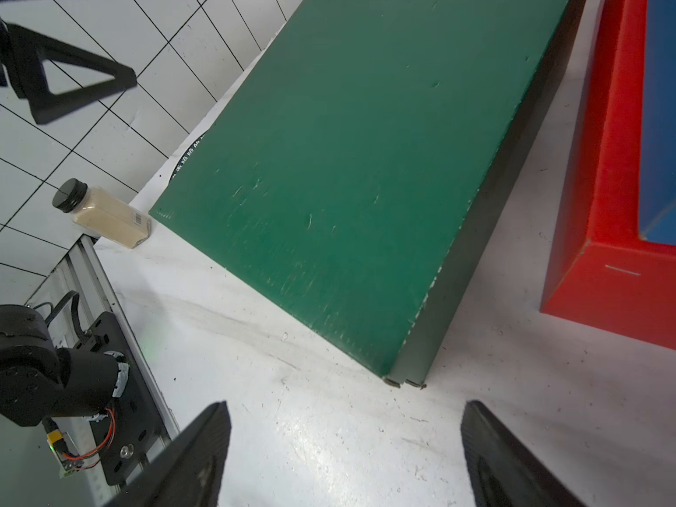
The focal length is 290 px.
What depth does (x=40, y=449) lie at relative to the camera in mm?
359

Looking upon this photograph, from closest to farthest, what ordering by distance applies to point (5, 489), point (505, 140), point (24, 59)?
point (505, 140) → point (24, 59) → point (5, 489)

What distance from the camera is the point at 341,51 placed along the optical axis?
0.783ft

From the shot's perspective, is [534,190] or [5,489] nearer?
[534,190]

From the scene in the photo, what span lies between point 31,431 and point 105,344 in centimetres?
13.3

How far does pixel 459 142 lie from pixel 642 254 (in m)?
0.093

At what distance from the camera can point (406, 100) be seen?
0.189 meters

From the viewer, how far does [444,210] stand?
0.494 feet

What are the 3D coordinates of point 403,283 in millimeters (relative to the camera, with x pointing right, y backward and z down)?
(33, -145, 14)

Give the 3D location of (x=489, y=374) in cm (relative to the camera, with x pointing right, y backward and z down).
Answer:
(11.4, -21.8, 8.5)

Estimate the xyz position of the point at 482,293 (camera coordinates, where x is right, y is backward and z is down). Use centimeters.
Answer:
(12.1, -24.2, 3.1)

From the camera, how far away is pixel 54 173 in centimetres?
48.2

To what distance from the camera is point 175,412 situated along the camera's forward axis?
0.311m

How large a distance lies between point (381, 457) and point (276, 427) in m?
0.096

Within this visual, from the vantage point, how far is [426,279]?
141mm

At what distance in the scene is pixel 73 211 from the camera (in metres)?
0.393

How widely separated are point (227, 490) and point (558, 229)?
1.115 feet

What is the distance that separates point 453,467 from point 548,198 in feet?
0.715

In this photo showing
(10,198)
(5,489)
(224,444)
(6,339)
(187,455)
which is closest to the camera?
(187,455)

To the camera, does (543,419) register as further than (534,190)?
No

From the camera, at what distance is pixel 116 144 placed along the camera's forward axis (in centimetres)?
52.0

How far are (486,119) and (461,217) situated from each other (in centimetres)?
5.9

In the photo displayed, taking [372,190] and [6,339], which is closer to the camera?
[372,190]
